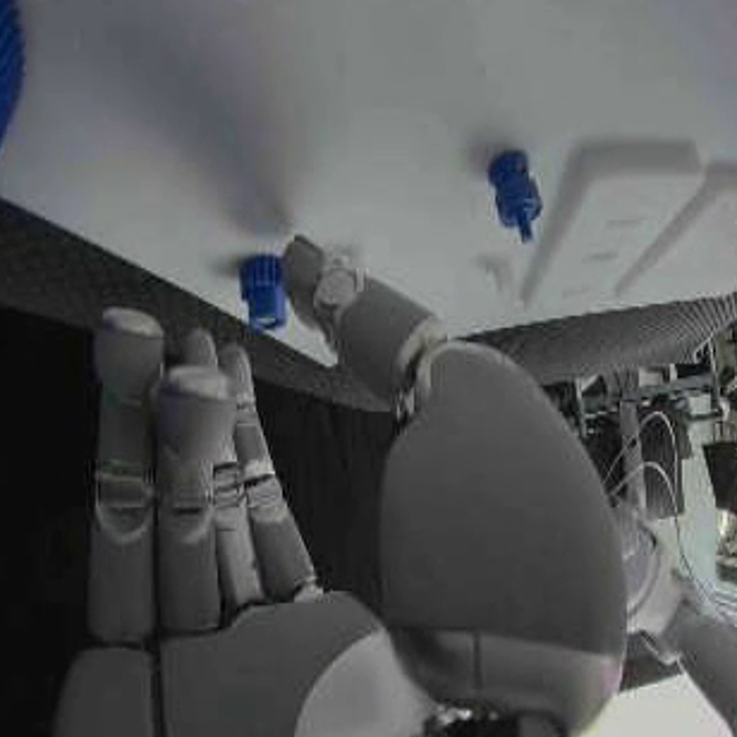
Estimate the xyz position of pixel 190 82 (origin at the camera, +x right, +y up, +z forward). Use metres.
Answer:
(-0.037, 0.053, 0.055)

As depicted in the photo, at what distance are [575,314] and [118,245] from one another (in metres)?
0.296

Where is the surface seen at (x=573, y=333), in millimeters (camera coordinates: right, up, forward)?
(204, 31, 291)

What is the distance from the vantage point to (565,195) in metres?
0.103

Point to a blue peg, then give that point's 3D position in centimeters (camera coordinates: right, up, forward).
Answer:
(518, 190), at (4.5, 4.3, 8.8)

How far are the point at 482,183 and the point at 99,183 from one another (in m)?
0.120

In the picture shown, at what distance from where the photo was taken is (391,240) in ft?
0.425

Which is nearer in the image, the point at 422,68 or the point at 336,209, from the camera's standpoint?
the point at 422,68

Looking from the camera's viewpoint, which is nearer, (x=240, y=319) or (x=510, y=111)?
(x=510, y=111)

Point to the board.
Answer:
(360, 8)

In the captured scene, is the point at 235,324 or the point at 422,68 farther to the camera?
the point at 235,324

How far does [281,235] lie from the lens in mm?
115

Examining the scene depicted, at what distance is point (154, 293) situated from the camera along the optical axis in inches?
5.28

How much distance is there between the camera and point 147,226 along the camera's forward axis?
0.090 metres

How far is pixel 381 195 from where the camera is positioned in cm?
10.5

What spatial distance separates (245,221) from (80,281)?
8.5 cm

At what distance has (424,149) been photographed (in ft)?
0.290

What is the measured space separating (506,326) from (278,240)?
19.9cm

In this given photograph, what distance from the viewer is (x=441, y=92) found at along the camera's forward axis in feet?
0.233
